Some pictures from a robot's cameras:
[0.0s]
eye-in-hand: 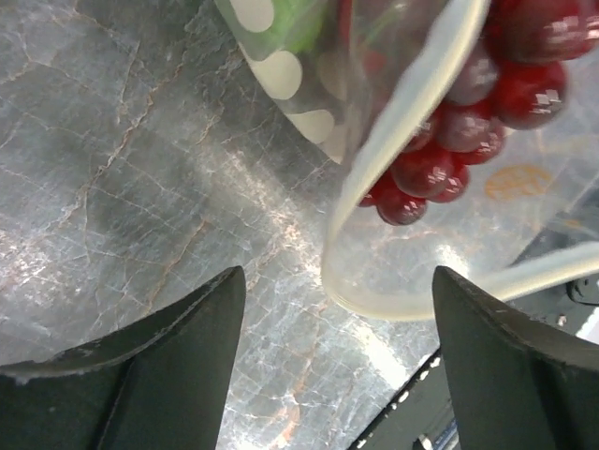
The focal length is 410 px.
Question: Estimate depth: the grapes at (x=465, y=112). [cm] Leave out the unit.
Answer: 11.3

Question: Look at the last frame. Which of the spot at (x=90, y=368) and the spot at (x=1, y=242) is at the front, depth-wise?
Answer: spot at (x=90, y=368)

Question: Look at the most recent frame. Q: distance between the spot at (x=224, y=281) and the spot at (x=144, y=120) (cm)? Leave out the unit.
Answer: 9.6

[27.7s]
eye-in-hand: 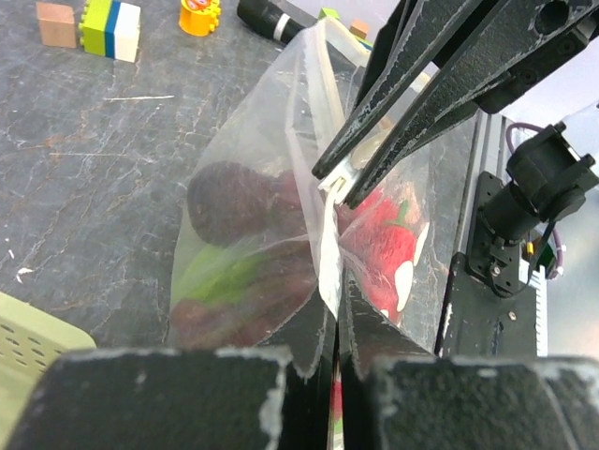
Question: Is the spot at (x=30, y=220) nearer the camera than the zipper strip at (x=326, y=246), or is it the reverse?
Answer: zipper strip at (x=326, y=246)

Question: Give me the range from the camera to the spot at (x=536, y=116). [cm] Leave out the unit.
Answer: 69.6

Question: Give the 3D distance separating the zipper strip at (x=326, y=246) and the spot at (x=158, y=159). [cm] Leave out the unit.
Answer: 33.3

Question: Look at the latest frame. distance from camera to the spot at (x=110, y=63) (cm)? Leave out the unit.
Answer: 46.7

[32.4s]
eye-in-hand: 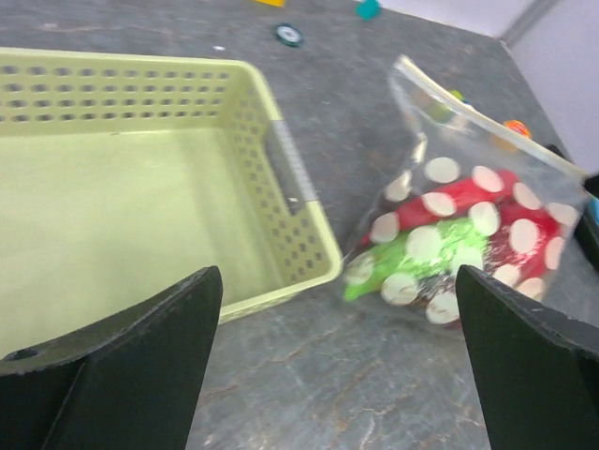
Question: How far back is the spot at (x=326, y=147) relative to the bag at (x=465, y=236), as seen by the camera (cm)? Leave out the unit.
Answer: 14.8

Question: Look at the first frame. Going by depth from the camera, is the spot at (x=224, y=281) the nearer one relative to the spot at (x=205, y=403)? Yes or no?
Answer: no

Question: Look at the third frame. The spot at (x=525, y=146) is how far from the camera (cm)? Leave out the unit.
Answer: 37.5

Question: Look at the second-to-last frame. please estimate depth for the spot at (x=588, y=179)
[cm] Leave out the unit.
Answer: 38.5

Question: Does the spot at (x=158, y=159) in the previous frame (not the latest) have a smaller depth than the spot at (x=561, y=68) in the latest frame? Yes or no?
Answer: yes

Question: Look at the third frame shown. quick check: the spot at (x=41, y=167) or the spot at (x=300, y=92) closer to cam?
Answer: spot at (x=41, y=167)

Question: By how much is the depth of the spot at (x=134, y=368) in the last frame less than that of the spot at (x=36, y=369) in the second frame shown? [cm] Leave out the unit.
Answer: 16.9

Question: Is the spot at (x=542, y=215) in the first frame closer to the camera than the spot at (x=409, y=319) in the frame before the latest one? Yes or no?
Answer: yes

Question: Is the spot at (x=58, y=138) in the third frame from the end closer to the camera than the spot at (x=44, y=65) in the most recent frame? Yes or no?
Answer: yes

